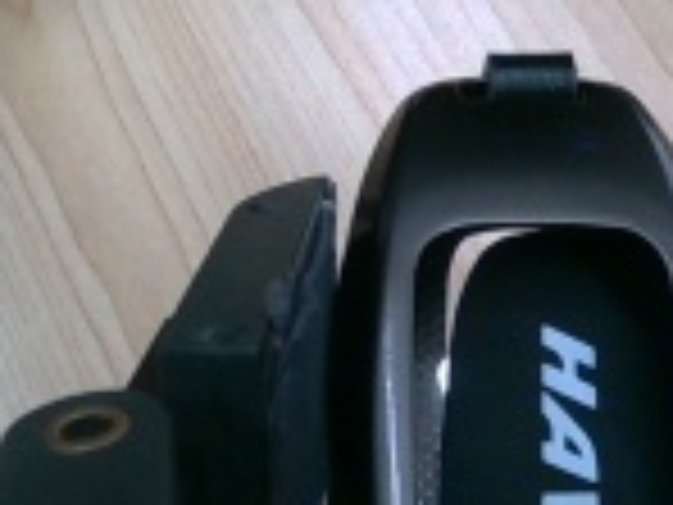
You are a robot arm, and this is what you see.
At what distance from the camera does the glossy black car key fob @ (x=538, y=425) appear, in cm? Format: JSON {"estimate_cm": 8.6}
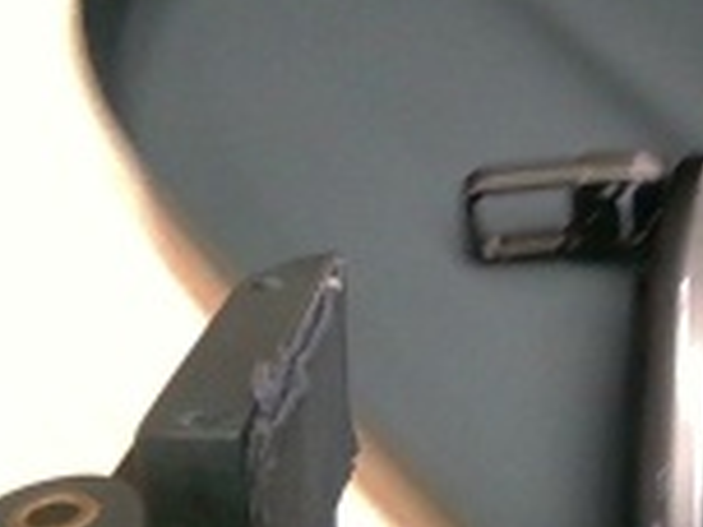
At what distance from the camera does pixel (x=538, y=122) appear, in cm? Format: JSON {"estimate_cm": 22.1}
